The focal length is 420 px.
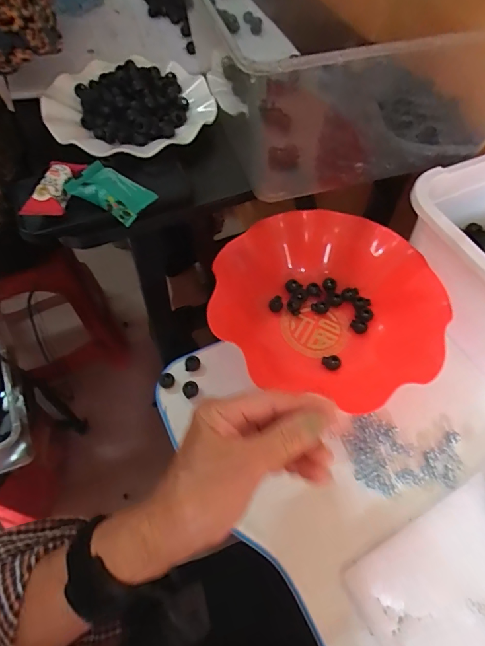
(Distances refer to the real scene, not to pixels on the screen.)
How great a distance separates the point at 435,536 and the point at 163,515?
237mm

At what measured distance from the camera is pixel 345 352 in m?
0.451

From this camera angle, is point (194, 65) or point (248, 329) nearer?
point (248, 329)

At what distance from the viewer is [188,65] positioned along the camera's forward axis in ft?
1.874

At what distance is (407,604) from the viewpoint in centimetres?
32.6

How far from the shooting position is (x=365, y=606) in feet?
1.069

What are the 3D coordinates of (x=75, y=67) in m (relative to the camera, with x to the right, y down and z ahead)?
(-0.203, -0.310, 0.514)

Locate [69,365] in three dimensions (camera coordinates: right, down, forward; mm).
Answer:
(-426, 105, 1042)

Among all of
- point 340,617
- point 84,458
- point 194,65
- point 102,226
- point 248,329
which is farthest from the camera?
point 84,458

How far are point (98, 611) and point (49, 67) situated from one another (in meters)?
0.538

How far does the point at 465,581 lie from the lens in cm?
33.1

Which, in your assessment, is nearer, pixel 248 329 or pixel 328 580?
pixel 328 580

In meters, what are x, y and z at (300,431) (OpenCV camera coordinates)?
(0.039, 0.072, 0.280)

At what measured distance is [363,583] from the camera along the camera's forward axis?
13.11 inches

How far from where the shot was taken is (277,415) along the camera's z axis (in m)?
0.283

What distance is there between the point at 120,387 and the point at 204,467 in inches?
33.99

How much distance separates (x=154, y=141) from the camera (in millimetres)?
446

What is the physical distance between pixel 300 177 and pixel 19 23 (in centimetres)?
31.1

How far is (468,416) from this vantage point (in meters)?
0.415

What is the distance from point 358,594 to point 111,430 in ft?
2.796

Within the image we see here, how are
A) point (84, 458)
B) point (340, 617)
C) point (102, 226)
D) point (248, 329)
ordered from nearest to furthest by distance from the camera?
point (340, 617) < point (102, 226) < point (248, 329) < point (84, 458)

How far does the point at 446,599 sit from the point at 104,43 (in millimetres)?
709

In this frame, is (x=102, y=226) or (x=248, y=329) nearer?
(x=102, y=226)
